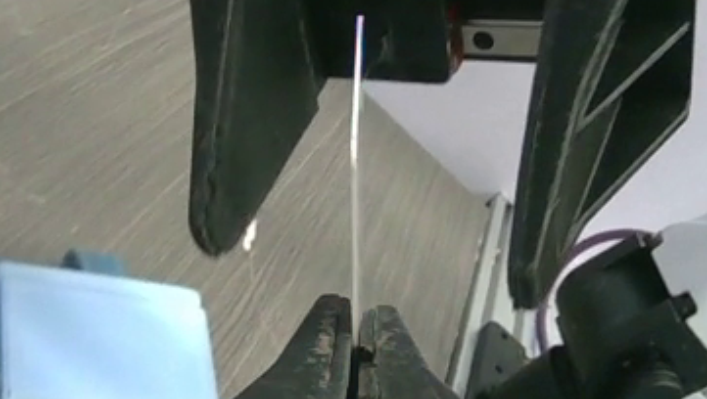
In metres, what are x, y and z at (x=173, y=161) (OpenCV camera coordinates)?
(-0.102, -0.021, 0.485)

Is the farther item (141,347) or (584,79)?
(141,347)

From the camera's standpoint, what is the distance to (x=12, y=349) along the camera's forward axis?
315 millimetres

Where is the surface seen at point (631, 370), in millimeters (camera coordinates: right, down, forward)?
(143, 88, 431)

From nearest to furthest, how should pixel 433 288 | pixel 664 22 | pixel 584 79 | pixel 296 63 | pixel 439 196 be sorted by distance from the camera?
pixel 584 79
pixel 664 22
pixel 296 63
pixel 433 288
pixel 439 196

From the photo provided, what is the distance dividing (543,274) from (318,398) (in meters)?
0.08

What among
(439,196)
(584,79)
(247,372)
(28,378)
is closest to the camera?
(584,79)

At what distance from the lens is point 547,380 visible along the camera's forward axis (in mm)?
477

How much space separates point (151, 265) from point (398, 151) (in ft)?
1.06

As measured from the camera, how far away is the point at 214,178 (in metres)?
0.19

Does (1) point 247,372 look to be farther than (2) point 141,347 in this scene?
Yes

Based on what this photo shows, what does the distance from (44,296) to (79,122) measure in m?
0.14

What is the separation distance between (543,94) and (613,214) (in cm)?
63.7

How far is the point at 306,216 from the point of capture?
543 millimetres

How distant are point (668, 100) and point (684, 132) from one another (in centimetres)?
54.9

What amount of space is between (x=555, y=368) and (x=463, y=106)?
12.59 inches

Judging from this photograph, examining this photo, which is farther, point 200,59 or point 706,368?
point 706,368

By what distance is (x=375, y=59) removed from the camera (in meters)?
0.24

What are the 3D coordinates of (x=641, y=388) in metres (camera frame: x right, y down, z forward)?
(0.146, 0.096, 0.422)

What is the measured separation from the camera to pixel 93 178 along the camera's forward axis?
429 millimetres

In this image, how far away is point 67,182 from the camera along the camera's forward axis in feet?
1.37

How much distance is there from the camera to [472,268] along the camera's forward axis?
0.66 m

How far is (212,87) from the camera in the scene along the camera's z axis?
7.69 inches
